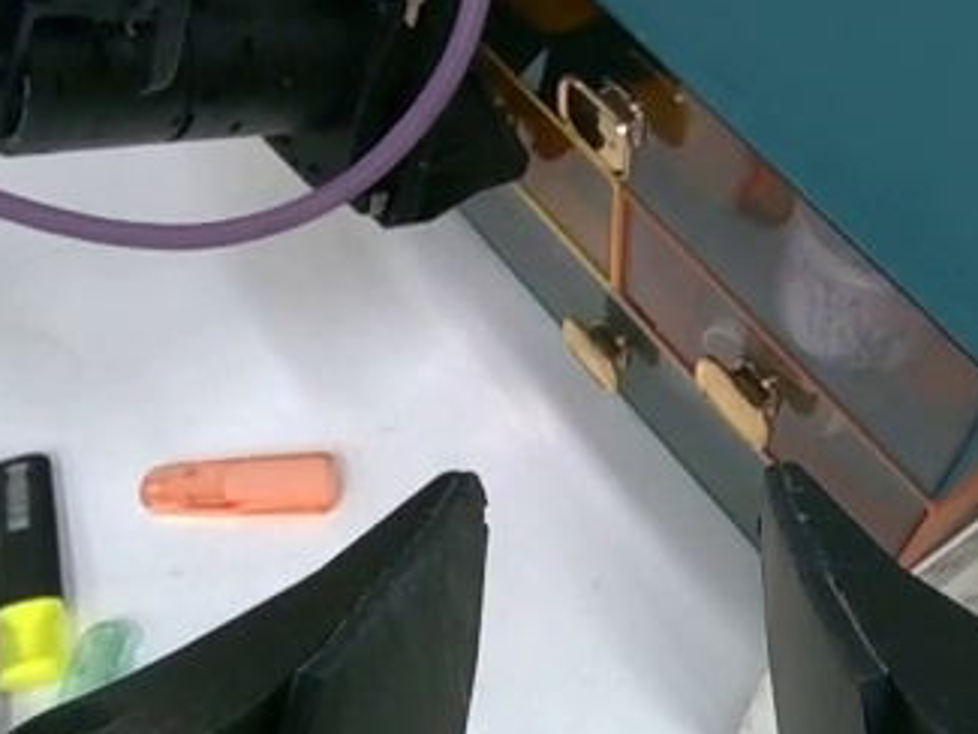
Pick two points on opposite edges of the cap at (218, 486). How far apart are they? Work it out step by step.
Real size ≈ 8.6 cm
Endpoints: (142, 490), (337, 482)
Size in pixels = √((337 − 142)² + (490 − 482)²) = 195 px
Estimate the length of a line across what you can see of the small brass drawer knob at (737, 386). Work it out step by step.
Real size ≈ 3.2 cm
Endpoints: (710, 359), (772, 421)
Size in pixels = √((772 − 710)² + (421 − 359)²) = 88 px
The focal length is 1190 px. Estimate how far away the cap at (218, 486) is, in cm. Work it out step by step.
Distance from the camera = focal length × real size ÷ size in pixels = 1190 × 8.6 ÷ 195 = 52.5 cm
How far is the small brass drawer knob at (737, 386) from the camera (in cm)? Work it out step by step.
Distance from the camera = focal length × real size ÷ size in pixels = 1190 × 3.2 ÷ 88 = 43.3 cm
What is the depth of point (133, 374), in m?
0.560
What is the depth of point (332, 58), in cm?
38.1
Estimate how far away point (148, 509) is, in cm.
52.3
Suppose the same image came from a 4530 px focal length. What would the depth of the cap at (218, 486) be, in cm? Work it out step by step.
Distance from the camera = focal length × real size ÷ size in pixels = 4530 × 8.6 ÷ 195 = 199.8 cm
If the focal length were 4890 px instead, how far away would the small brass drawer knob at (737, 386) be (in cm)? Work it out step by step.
Distance from the camera = focal length × real size ÷ size in pixels = 4890 × 3.2 ÷ 88 = 177.8 cm
